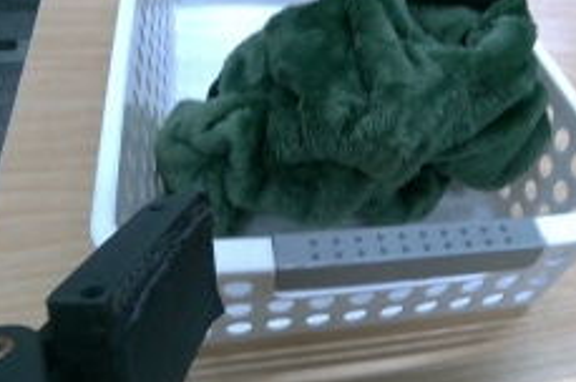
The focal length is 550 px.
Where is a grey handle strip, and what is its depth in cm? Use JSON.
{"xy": [350, 257], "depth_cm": 15.1}
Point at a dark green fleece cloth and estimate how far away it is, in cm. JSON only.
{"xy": [381, 99], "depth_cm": 17.6}
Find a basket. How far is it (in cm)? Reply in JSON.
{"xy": [471, 260], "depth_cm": 16.2}
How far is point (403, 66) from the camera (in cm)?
18.4
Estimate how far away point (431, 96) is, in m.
0.19
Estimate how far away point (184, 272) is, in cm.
8.4
